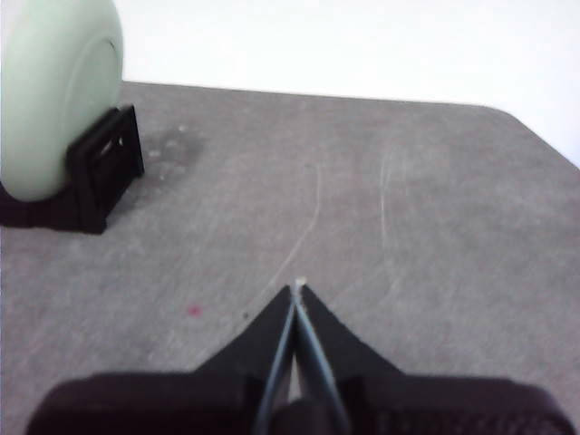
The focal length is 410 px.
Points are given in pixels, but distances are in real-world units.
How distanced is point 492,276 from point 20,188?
0.38m

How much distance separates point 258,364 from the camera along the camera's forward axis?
0.267 ft

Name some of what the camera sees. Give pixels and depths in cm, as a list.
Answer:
- green plate (54, 91): 28.3 cm

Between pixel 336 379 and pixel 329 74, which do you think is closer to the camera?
pixel 336 379

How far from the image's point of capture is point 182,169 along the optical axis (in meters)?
0.46

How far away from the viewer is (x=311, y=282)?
327 millimetres

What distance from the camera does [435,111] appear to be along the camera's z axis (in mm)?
693

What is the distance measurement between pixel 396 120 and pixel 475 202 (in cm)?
24.2

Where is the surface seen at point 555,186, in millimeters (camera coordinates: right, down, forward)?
(312, -36, 495)

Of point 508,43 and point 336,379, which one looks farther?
point 508,43

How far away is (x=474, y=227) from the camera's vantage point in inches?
16.06

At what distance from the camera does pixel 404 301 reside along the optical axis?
0.32m

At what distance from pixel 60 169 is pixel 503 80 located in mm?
682

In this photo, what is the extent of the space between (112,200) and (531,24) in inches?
26.40

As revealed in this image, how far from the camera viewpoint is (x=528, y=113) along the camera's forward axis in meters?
0.73

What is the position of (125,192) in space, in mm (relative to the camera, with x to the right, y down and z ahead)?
(-174, -24, 415)

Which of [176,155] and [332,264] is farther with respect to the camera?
[176,155]

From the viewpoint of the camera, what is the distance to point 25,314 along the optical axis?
0.28 meters
